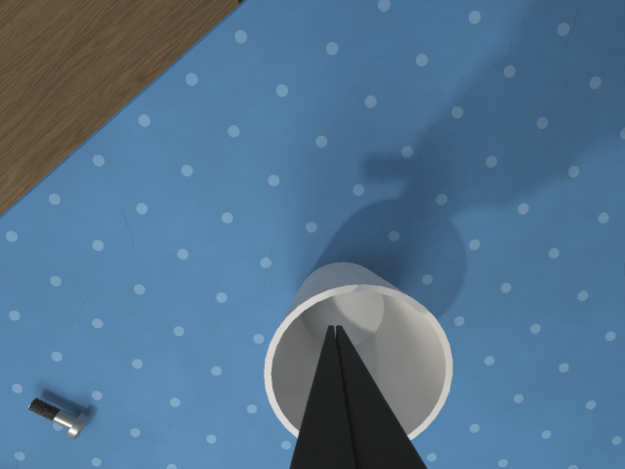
[INFO] real distance the cup seen at (378,337) to the bolt seen at (61,417) (cm): 19.9
[INFO] more distant of point (296,405) / the bolt seen at (61,417): bolt seen at (61,417)
[INFO] est. distance point (21,83) to point (269,87) (cm): 105.8
[INFO] camera depth of the cup seen at (378,337) (cm): 23.9
[INFO] 3D distance between point (296,405) and point (471,378) (cm): 13.1
[INFO] closer one (point (269,87), point (546,327)): point (269,87)
